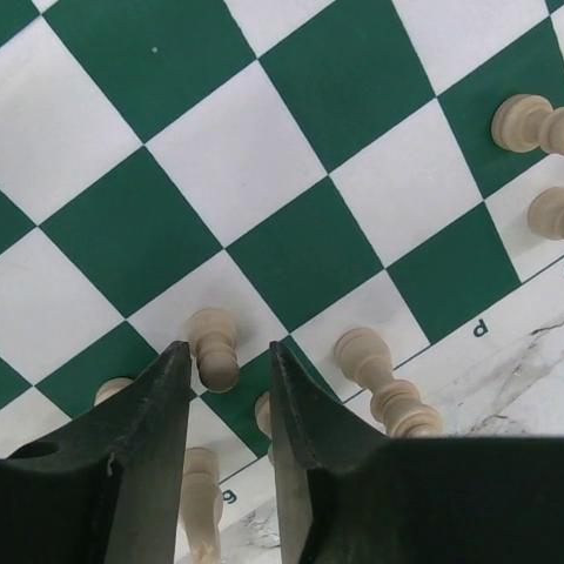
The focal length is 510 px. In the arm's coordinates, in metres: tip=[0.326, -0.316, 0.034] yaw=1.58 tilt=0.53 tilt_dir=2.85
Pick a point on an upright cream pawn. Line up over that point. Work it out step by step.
Upright cream pawn: pixel (215, 346)
Where the gripper would land: (229, 352)
Gap right in the picture ≈ -0.004 m
Gap up in the picture ≈ 0.002 m
Picture right, in the arm's axes = (cos(yaw), sin(yaw)) = (cos(1.58), sin(1.58)) = (-0.009, 1.000)
Picture up, in the arm's axes = (-sin(yaw), cos(yaw)) = (-1.000, -0.009)
Move = gap right × picture right + gap up × picture up = -0.004 × (-0.009, 1.000) + 0.002 × (-1.000, -0.009) = (-0.002, -0.004) m
Target = tip + move = (0.326, -0.316) + (-0.002, -0.004) = (0.324, -0.320) m
Length of the move = √((-0.002)² + (-0.004)²) = 0.004 m
Lined up to begin with (within 0.02 m)? 0.004 < 0.02, so yes
